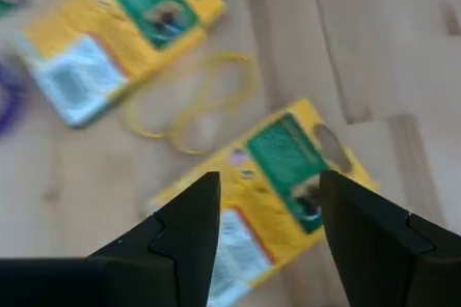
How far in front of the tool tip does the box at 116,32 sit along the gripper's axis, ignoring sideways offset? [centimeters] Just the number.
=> 11.6
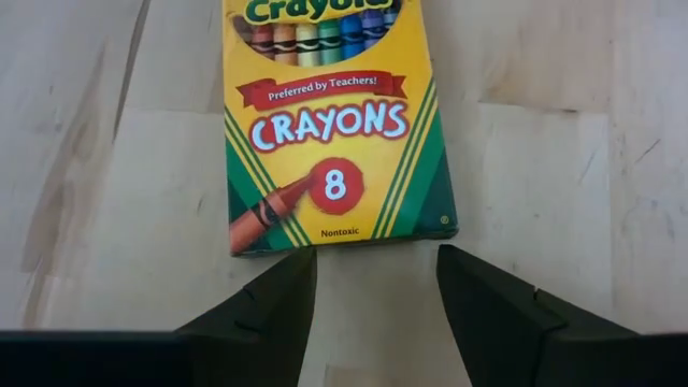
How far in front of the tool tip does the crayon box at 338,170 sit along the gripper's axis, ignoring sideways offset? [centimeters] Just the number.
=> 0.7
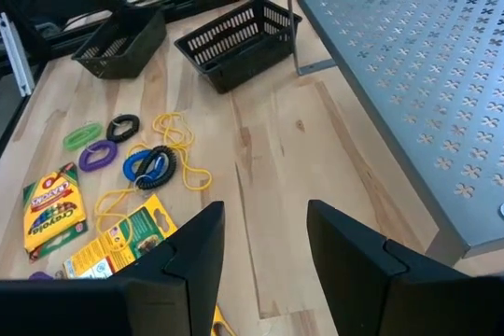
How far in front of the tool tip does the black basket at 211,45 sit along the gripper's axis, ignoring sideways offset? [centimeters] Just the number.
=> 40.2
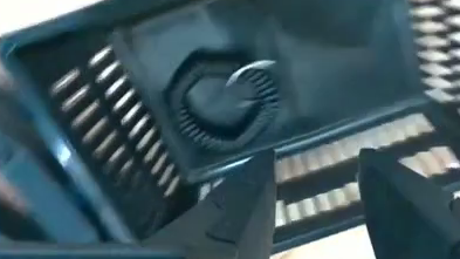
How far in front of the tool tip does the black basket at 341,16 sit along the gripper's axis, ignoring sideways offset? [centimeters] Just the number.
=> 7.5
